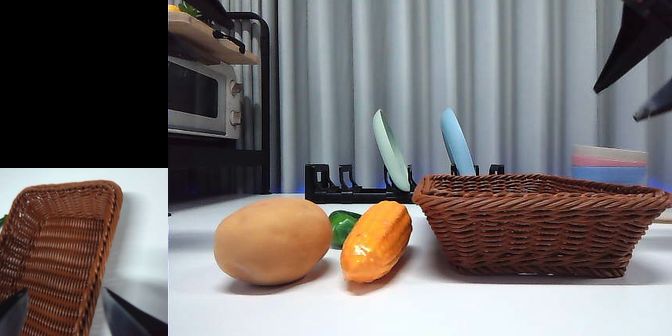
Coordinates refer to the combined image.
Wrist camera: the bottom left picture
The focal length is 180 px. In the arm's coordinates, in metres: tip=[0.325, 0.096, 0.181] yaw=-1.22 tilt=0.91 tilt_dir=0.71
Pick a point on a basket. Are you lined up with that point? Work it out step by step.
Basket: pixel (58, 262)
Spot straight below the gripper: (111, 325)
Offset right in the picture ≈ -0.073 m
Offset up in the picture ≈ 0.099 m
Picture right, in the arm's axes = (cos(yaw), sin(yaw)) = (cos(-1.22), sin(-1.22)) = (0.344, -0.939)
Picture up, in the arm's axes = (-sin(yaw), cos(yaw)) = (0.939, 0.344)
Move = offset right × picture right + offset up × picture up = -0.073 × (0.344, -0.939) + 0.099 × (0.939, 0.344) = (0.068, 0.103) m
New position = tip + move = (0.325, 0.096) + (0.068, 0.103) = (0.393, 0.199) m
Length of the move = √(0.068² + 0.103²) = 0.123 m
Lined up (within 0.02 m)? 0.123 ≥ 0.02, so no
